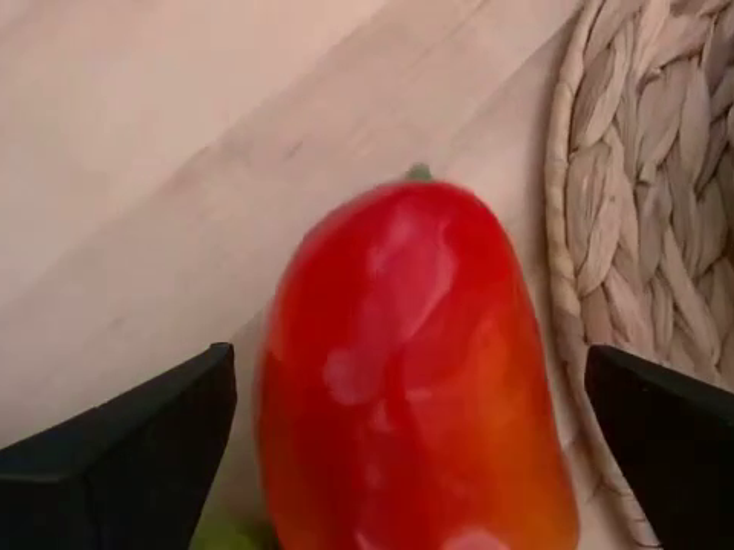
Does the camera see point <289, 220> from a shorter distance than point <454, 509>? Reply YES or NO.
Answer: NO.
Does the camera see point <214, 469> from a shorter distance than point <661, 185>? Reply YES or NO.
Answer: YES.
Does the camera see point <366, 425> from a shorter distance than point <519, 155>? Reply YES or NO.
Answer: YES.
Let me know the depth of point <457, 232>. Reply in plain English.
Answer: Around 90 millimeters.
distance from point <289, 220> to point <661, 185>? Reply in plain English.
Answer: ~115 millimeters
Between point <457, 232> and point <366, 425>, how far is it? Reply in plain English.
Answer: Roughly 37 millimeters.
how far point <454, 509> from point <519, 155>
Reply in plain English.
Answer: ~116 millimeters
